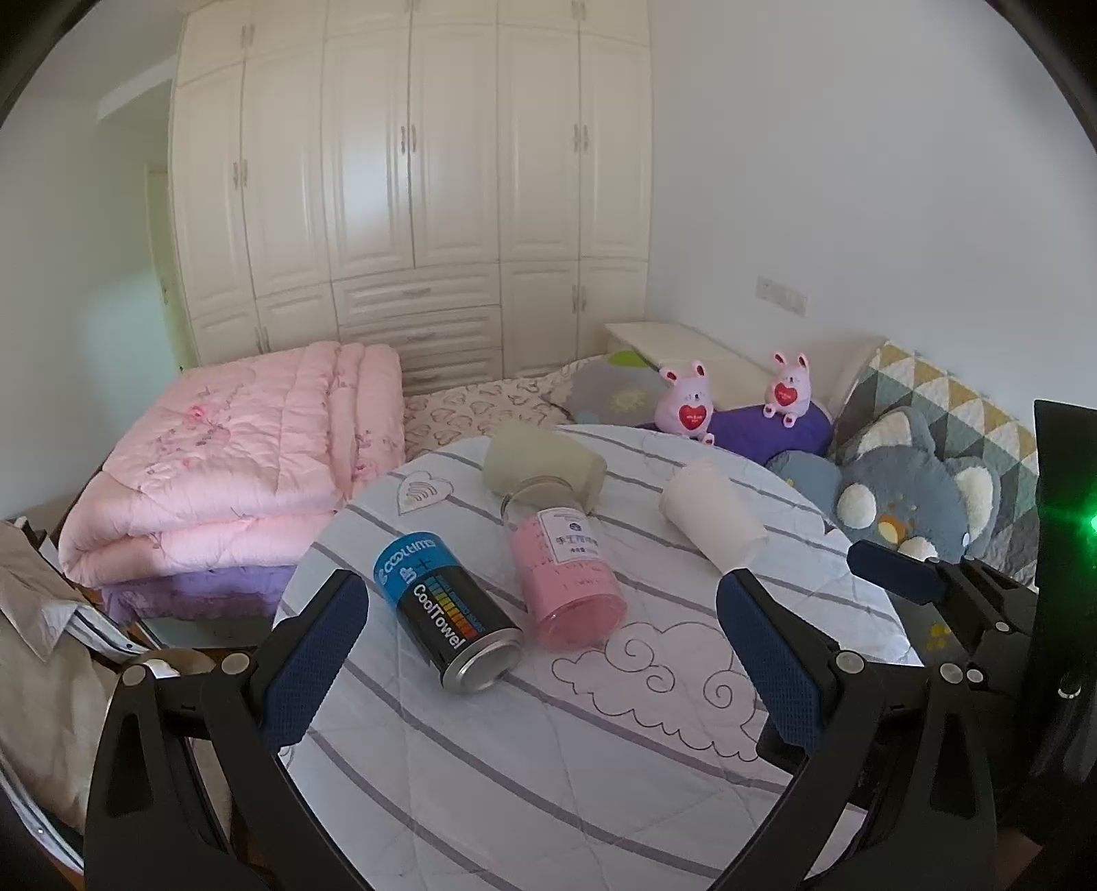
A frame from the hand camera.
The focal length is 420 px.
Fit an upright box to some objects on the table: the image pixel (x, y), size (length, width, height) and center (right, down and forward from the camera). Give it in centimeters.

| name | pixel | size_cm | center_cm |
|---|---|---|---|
| black and blue can | [471, 641] | [11.0, 5.4, 5.8] | [-7.1, 11.9, 26.4] |
| pink jar | [574, 600] | [12.5, 6.1, 6.1] | [0.5, 9.0, 31.0] |

